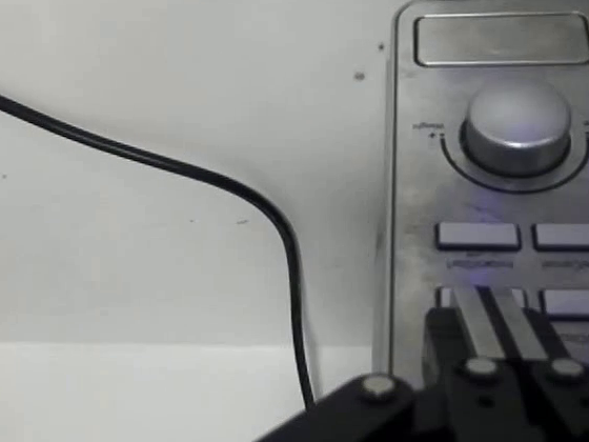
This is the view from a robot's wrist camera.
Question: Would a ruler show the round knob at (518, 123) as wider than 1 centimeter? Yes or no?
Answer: Yes.

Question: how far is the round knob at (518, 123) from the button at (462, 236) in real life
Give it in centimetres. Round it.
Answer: About 4 centimeters.

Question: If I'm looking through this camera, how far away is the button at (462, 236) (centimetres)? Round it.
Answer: About 20 centimeters.

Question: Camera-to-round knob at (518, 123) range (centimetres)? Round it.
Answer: About 21 centimeters.

